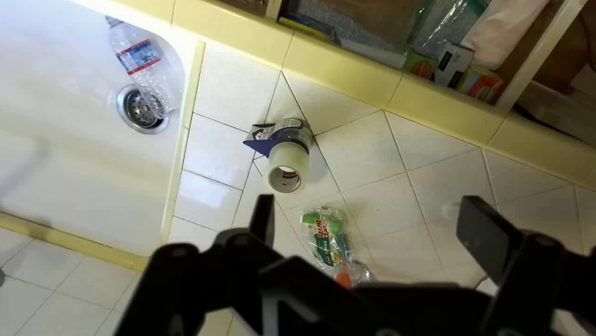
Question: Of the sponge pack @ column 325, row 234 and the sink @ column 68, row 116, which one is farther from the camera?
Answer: the sink

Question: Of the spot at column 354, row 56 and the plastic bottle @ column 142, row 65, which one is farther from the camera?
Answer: the plastic bottle @ column 142, row 65

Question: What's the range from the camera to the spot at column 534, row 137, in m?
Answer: about 0.467 metres

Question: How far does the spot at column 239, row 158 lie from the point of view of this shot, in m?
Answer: about 0.559 metres

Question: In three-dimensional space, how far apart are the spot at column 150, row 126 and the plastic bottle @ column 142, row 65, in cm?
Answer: about 16.9 centimetres

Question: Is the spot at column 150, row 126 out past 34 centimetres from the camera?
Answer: yes

